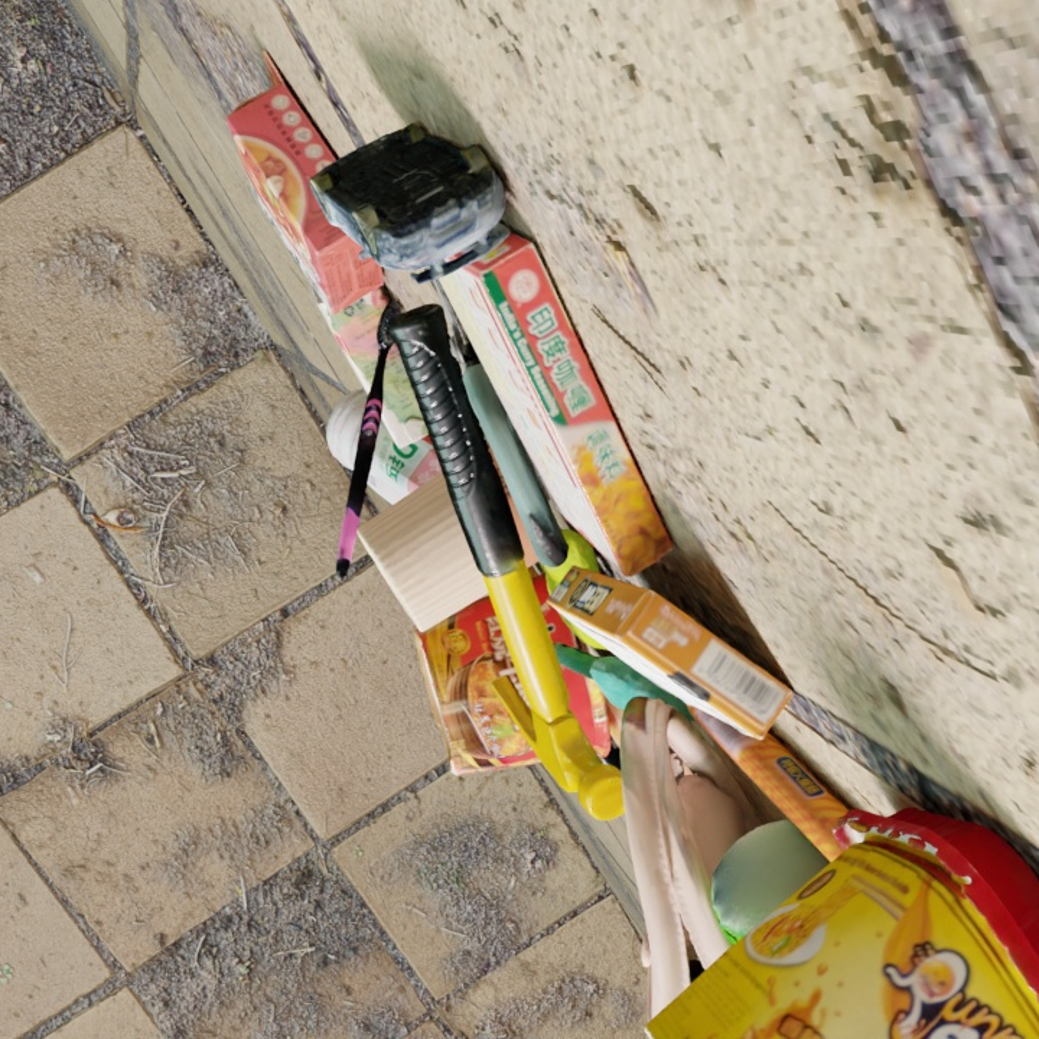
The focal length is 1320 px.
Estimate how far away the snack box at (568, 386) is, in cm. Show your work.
Endpoints: (484, 254), (642, 570)
Real span ~ 15.0 cm
Span in pixels = sqrt((642 - 484)**2 + (570 - 254)**2) = 353 px
Depth = focal length * real span / span in pixels = 1320 * 15.0 / 353 = 56.1 cm
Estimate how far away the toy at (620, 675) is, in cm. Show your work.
Endpoints: (555, 646), (686, 714)
Real span ~ 8.7 cm
Span in pixels = sqrt((686 - 555)**2 + (714 - 646)**2) = 148 px
Depth = focal length * real span / span in pixels = 1320 * 8.7 / 148 = 77.6 cm
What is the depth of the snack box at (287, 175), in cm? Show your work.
Endpoints: (250, 98), (368, 294)
Real span ~ 14.2 cm
Span in pixels = sqrt((368 - 250)**2 + (294 - 98)**2) = 229 px
Depth = focal length * real span / span in pixels = 1320 * 14.2 / 229 = 81.9 cm
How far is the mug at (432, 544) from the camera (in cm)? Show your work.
Endpoints: (396, 502), (458, 612)
Real span ~ 8.1 cm
Span in pixels = sqrt((458 - 396)**2 + (612 - 502)**2) = 126 px
Depth = focal length * real span / span in pixels = 1320 * 8.1 / 126 = 84.9 cm
